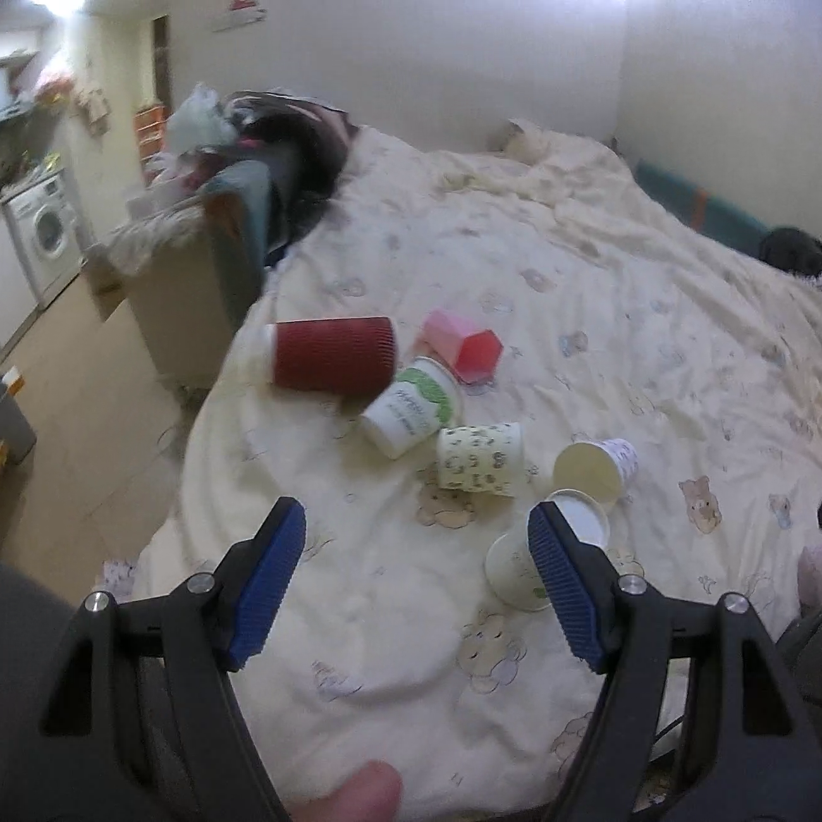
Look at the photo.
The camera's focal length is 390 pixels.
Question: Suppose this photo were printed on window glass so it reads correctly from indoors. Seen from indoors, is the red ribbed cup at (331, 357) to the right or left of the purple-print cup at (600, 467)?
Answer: left

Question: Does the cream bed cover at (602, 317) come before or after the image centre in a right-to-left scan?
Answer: before

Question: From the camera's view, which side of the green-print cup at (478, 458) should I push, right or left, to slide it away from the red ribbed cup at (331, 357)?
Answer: left

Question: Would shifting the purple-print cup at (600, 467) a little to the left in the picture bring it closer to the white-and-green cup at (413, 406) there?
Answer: yes

